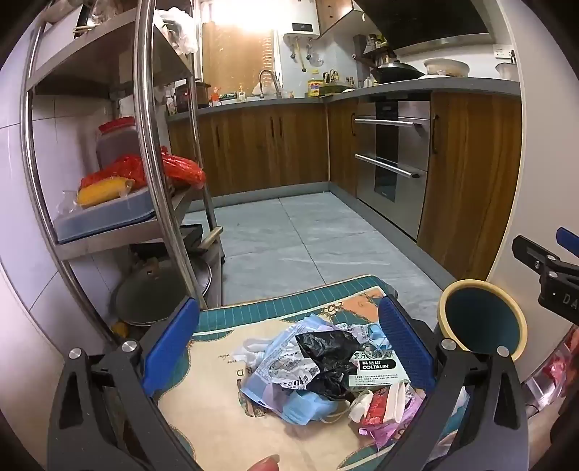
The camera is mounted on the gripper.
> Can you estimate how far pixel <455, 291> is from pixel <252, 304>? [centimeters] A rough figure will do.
48 cm
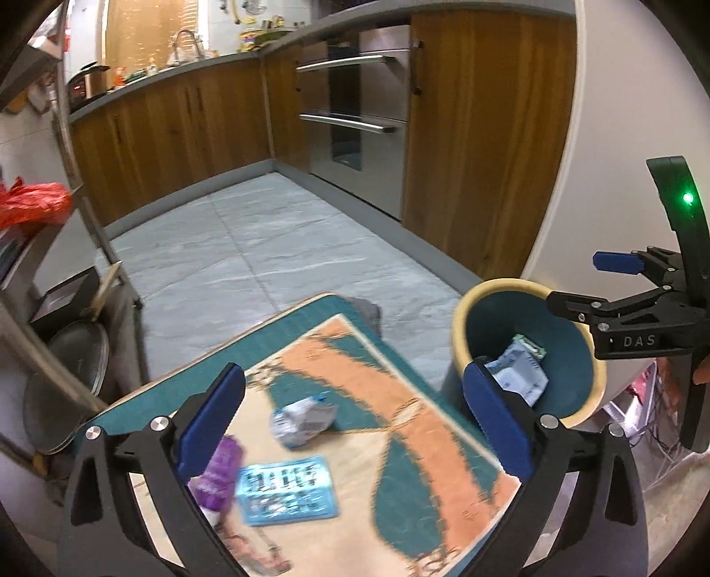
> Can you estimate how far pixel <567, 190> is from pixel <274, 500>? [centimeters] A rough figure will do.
54 cm
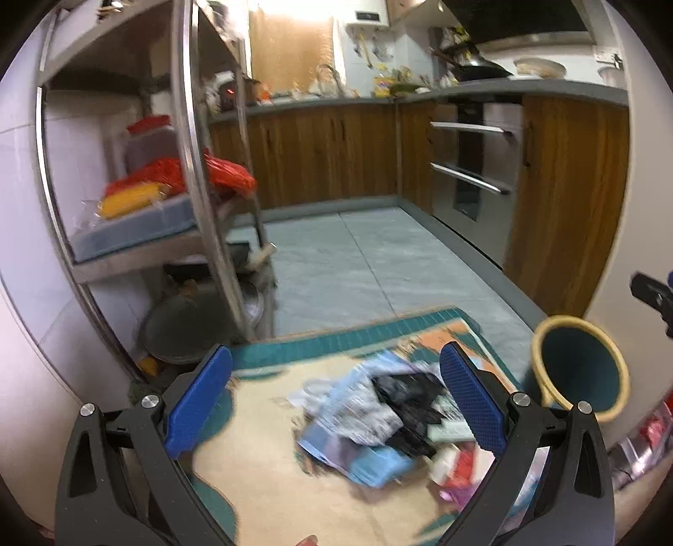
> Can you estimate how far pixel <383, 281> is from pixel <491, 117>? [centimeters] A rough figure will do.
78 cm
